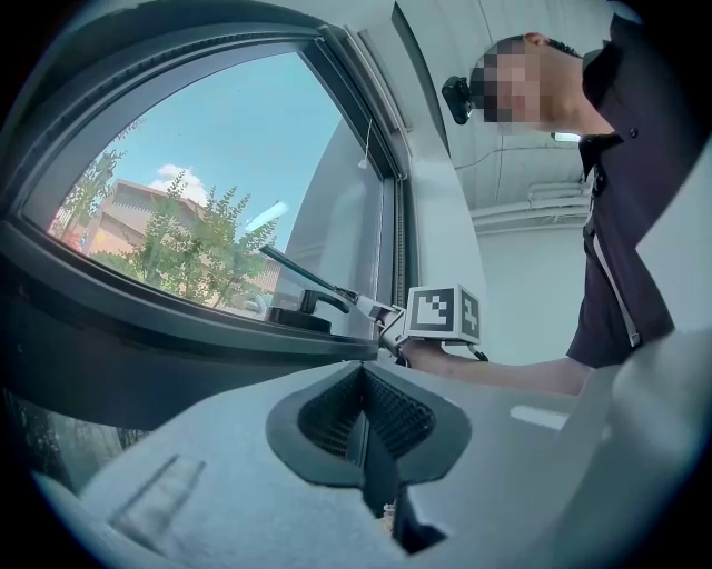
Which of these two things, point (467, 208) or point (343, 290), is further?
point (467, 208)

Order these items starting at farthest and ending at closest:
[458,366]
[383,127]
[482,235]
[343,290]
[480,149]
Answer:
[482,235]
[480,149]
[383,127]
[343,290]
[458,366]

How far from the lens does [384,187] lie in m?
0.735

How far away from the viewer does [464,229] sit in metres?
0.559

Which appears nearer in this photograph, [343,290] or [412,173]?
[343,290]

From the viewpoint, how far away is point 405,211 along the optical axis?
67.4cm

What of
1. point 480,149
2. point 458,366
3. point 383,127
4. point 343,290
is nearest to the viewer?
point 458,366

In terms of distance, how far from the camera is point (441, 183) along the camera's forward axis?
683 mm

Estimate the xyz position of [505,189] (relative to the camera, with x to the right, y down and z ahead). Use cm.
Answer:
(184.6, -114.7, 154.9)

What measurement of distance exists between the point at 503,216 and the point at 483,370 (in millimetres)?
2367

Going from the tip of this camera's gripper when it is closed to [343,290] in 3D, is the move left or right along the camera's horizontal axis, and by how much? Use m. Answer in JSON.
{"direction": "left", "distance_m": 0.039}

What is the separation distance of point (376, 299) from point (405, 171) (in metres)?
0.636

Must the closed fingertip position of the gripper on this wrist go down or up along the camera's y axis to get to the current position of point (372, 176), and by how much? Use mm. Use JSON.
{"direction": "up", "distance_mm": 547}

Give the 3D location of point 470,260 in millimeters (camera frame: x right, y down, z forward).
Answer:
(382, -68, 513)

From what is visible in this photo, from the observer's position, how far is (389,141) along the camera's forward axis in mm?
560

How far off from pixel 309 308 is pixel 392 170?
0.740 metres

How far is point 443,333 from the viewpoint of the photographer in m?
0.168

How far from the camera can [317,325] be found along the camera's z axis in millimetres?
230

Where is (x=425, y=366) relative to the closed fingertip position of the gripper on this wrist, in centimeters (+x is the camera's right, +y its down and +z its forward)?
(7.8, 5.8, 8.4)

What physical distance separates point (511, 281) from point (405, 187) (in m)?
1.927

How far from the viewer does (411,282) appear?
22.05 inches

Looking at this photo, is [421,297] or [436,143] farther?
[436,143]

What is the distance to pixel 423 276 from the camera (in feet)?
1.910

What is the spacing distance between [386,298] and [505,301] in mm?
1948

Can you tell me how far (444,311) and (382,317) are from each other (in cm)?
9.8

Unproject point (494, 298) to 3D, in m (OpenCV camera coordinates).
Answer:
(1.608, 0.214, 1.666)

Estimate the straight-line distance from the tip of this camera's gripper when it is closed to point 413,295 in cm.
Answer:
12.5
